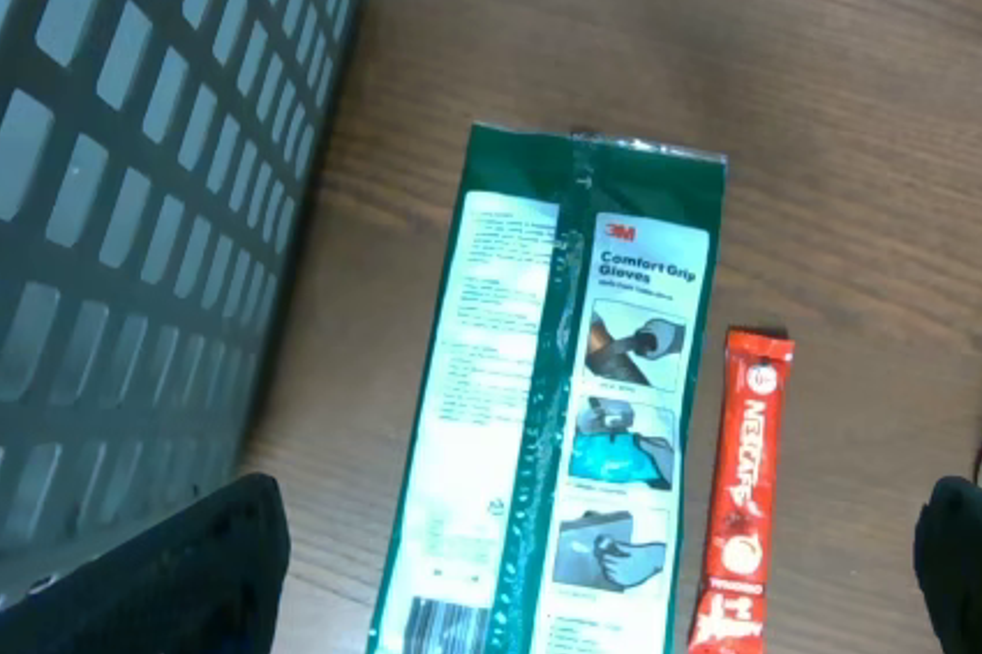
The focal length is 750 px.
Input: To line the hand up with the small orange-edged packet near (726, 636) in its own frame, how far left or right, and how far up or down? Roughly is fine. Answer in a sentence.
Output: Aligning the claw with the small orange-edged packet near (726, 636) in the tool frame takes 60 millimeters right and 238 millimeters down.
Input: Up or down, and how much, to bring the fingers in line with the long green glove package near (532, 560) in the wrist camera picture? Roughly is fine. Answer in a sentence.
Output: In the gripper's frame, the long green glove package's up/down displacement from the approach line is 204 millimeters down.
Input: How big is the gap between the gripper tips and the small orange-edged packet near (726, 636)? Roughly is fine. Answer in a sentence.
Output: Distance from the claw tips to the small orange-edged packet is estimated at 293 millimeters.
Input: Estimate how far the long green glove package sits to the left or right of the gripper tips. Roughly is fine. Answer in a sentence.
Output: In the left-right direction, the long green glove package is displaced from the claw by 29 millimeters left.
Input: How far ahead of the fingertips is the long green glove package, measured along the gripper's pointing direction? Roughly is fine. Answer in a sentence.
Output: Projected onto the approach axis, the distance from the fingertips to the long green glove package comes to 174 millimeters.
